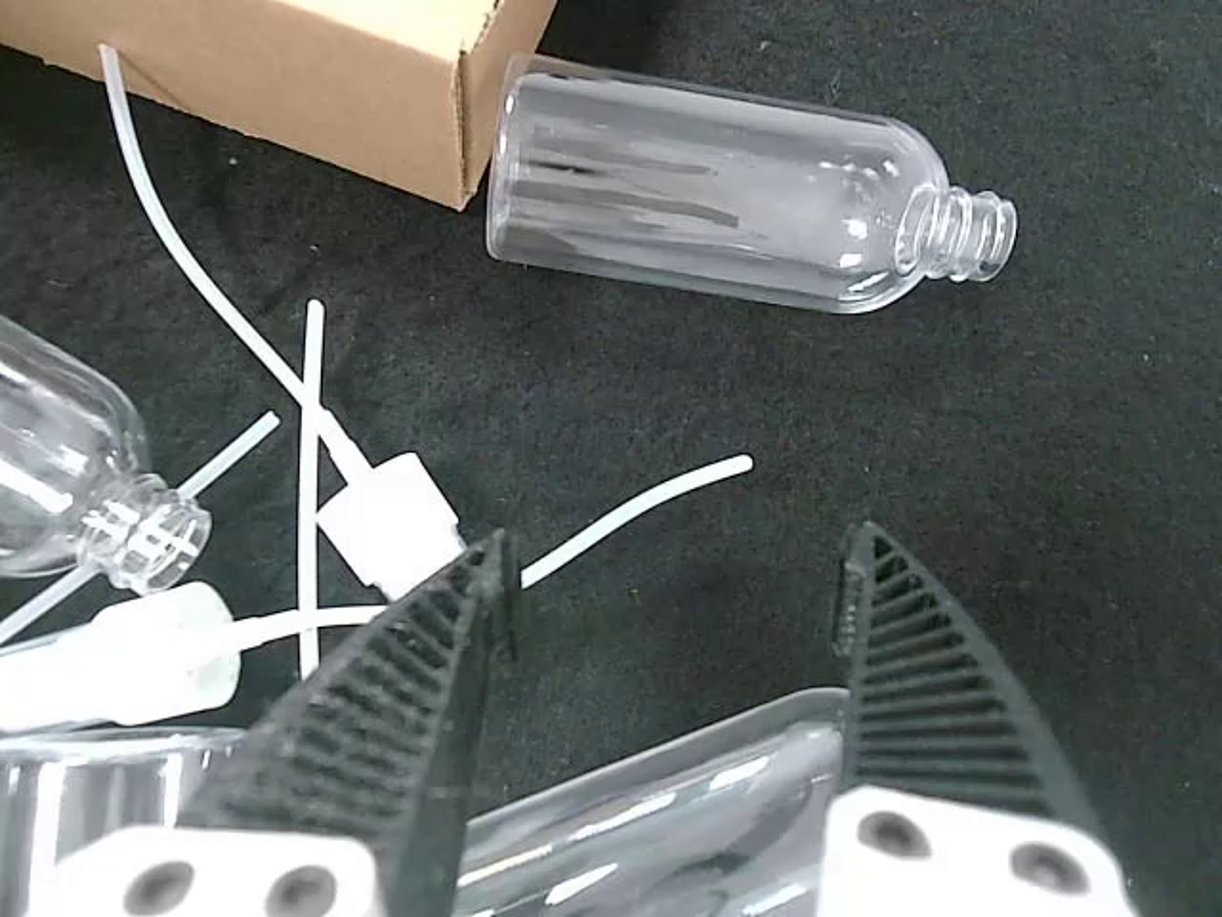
The box-side bottle at (705, 184) has a depth from the camera of 17.3 centimeters.
From the image, the width of the box-side bottle at (705, 184) is estimated at 4.1 centimeters.
The object referred to as the box-side bottle at (705, 184) is roughly 11.2 centimeters long.
